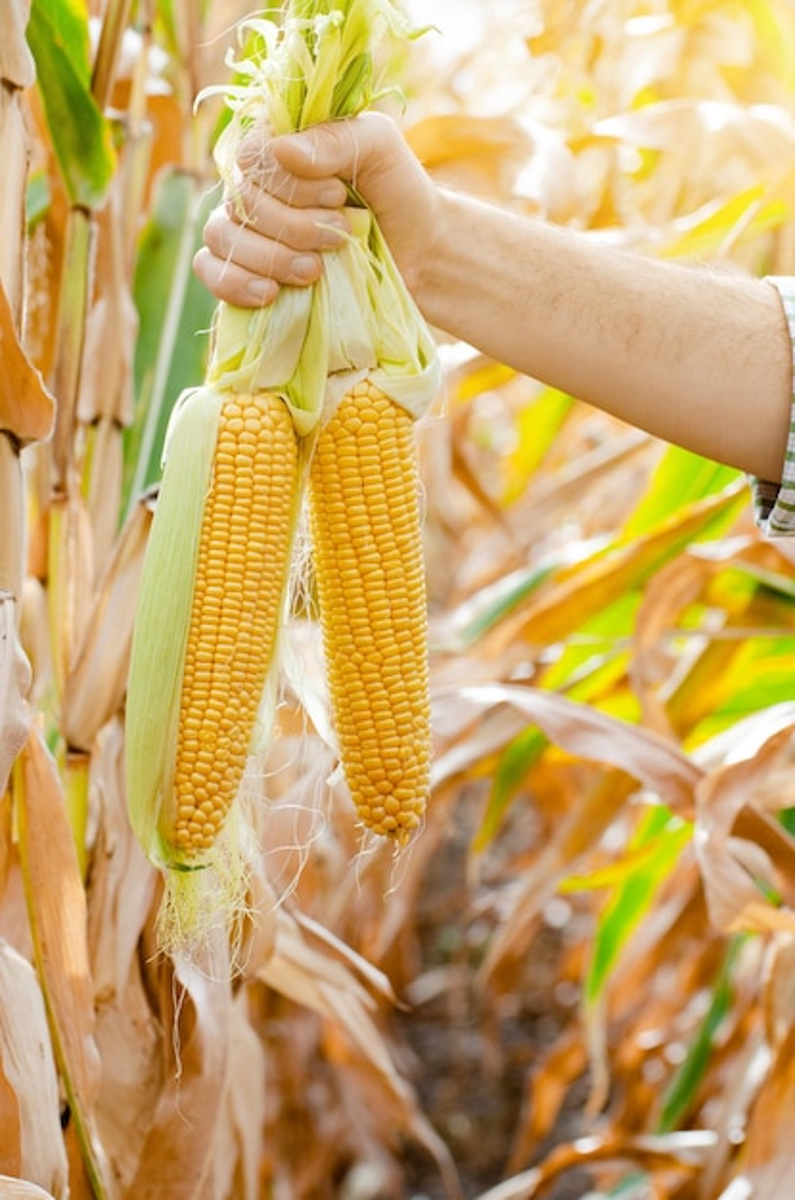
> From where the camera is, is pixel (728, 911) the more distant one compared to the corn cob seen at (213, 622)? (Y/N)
Y.
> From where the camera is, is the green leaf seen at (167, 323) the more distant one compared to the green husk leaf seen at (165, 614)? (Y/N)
Y.
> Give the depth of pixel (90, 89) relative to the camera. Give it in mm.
1098 millimetres.
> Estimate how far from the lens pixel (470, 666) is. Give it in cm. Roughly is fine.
148 centimetres.
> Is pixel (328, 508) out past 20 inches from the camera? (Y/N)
Y.
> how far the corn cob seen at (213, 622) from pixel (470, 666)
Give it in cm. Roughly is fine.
64 centimetres.
